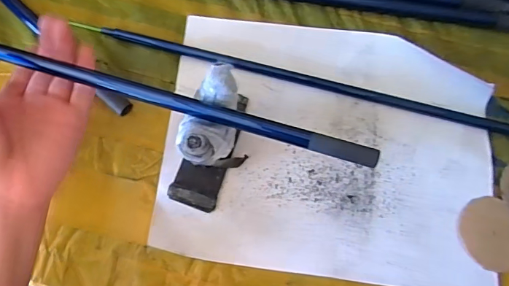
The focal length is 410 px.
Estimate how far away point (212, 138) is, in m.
0.28
